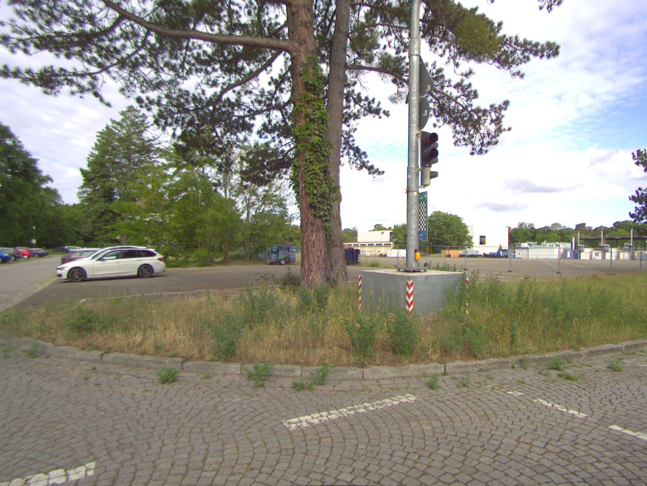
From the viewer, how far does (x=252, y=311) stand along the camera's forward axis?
22.0ft

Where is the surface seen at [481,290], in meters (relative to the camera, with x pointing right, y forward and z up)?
(3.82, 9.43, -1.11)

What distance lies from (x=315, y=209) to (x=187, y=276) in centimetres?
1099

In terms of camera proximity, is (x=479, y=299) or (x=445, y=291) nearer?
(x=445, y=291)

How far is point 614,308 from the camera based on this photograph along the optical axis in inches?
295

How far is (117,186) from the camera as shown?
79693mm

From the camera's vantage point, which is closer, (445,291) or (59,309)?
(445,291)

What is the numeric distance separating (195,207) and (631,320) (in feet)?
93.6

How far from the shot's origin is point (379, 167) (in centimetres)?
1680

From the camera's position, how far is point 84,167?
8192cm

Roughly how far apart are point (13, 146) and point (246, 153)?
302 ft

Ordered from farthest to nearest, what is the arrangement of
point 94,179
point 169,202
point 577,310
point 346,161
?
1. point 94,179
2. point 169,202
3. point 346,161
4. point 577,310

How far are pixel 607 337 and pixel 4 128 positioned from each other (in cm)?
10552

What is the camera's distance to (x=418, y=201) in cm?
718

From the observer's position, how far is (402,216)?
7165 millimetres

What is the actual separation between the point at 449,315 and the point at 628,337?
12.3ft

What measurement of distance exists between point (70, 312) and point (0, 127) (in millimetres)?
98610

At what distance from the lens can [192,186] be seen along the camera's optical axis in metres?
30.5

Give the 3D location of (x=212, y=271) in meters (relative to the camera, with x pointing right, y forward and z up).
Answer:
(-5.74, 20.97, -1.44)

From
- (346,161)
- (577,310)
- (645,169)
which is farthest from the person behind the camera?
(645,169)

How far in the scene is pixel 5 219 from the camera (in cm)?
8115

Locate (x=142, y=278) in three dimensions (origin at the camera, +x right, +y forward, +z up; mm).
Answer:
(-7821, 17651, -1500)

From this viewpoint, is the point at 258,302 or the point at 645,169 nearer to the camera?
the point at 258,302
